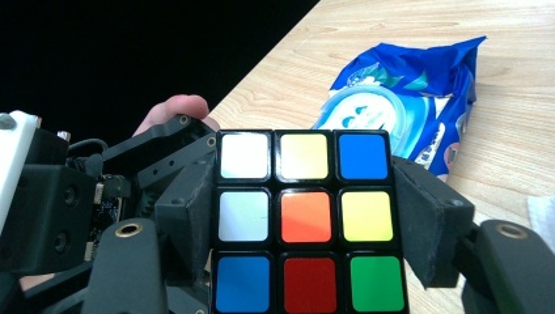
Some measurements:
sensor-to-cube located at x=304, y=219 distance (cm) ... 9
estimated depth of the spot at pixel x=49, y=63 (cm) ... 70
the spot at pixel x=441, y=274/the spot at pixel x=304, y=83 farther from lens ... spot at pixel x=304, y=83
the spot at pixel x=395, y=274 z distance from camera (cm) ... 9
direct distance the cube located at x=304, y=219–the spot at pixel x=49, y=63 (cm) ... 88
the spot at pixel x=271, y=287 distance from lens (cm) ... 9
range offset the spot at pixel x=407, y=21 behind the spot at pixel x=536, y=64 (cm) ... 13
